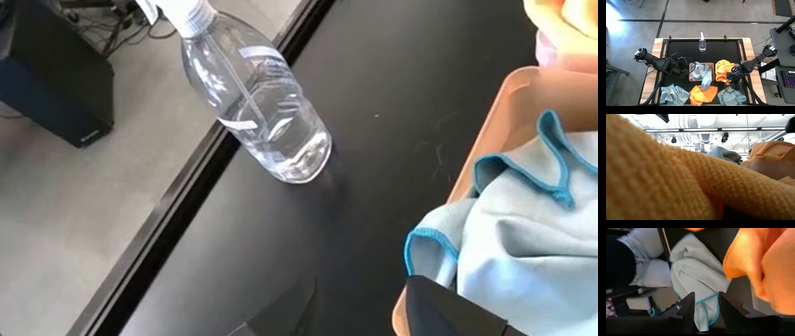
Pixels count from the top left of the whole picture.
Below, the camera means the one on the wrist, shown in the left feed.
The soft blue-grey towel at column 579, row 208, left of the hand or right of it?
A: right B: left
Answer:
A
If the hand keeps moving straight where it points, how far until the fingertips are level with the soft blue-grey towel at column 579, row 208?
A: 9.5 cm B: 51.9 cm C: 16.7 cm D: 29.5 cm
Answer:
C
